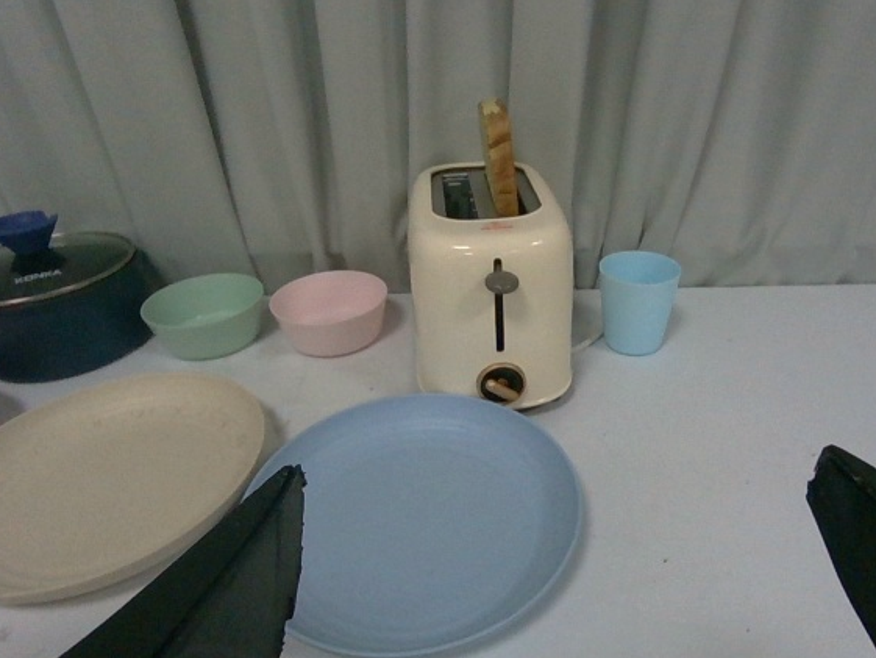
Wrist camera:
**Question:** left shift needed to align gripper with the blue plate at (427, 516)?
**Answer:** Yes.

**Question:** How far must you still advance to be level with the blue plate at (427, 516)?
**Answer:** Approx. 9.0 in.

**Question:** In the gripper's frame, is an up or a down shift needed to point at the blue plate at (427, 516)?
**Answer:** Down.

